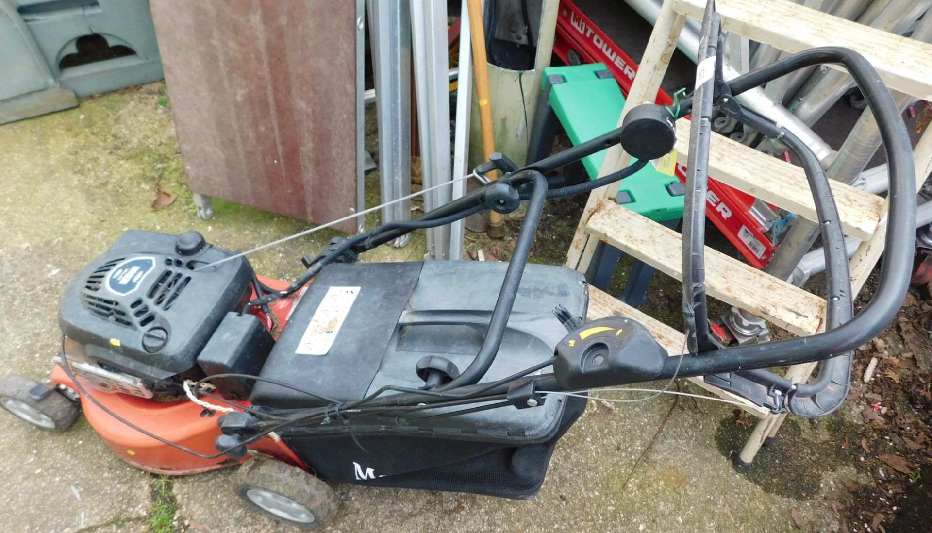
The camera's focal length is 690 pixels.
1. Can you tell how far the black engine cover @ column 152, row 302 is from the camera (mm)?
995
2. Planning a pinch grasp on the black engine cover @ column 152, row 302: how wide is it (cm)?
29.0
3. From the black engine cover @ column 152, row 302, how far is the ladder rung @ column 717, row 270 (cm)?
88.3
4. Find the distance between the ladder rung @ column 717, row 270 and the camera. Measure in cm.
114.0
